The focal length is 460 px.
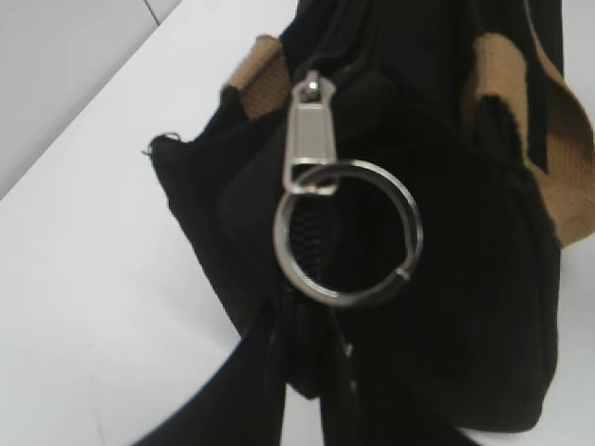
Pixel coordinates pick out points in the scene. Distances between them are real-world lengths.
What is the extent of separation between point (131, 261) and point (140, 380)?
3.34 inches

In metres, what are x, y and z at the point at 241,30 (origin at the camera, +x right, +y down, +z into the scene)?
(-0.054, -0.185, 0.446)

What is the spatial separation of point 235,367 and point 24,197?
360 mm

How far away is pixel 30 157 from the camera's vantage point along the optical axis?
43.7 cm

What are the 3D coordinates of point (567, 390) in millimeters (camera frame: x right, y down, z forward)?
(118, 73, 207)

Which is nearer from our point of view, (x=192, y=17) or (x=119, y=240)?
(x=119, y=240)

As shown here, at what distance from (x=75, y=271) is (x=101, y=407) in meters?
0.098

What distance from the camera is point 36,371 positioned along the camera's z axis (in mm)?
284

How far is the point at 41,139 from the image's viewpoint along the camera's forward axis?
0.440 metres

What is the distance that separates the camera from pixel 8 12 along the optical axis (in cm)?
39.0

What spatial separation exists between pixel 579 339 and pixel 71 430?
10.40 inches

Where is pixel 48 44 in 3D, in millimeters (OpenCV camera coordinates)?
(-229, -165, 429)

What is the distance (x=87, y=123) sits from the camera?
0.421 meters

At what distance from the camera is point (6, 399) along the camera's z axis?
10.99 inches

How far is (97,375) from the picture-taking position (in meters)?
0.273

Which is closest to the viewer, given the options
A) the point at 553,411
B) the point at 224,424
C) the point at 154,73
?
the point at 224,424

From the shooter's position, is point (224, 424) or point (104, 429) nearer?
point (224, 424)

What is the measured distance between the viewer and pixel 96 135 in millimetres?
409

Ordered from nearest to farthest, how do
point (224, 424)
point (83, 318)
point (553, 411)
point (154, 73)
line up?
point (224, 424) → point (553, 411) → point (83, 318) → point (154, 73)

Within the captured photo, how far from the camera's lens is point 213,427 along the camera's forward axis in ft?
0.222

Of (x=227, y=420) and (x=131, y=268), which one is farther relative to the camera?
(x=131, y=268)

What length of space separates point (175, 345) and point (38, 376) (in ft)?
0.281
